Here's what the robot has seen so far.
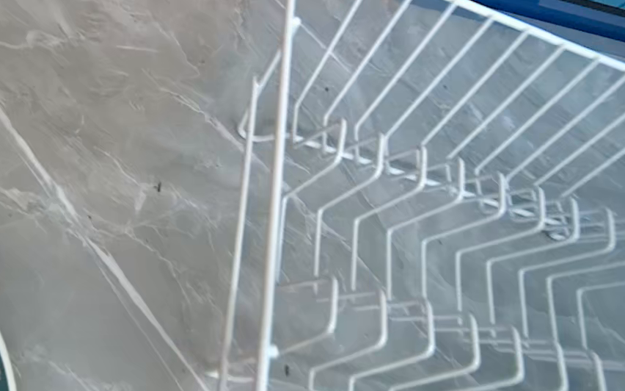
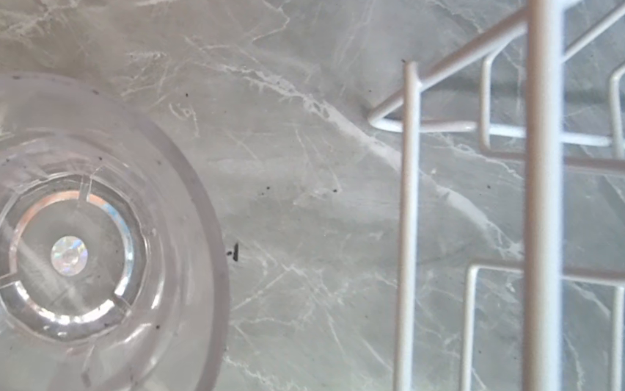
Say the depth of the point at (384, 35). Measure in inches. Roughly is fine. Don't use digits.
Eight inches.
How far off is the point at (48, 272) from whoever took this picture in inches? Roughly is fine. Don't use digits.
Six inches.
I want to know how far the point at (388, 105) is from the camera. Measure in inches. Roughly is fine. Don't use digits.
Eight inches.
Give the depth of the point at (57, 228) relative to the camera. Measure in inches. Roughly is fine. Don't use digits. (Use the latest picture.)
Six inches.
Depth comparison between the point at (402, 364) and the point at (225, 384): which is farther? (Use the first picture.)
The point at (402, 364).
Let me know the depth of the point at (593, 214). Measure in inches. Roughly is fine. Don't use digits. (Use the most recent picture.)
Nine inches.
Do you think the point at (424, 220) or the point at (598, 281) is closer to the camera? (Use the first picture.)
The point at (424, 220).
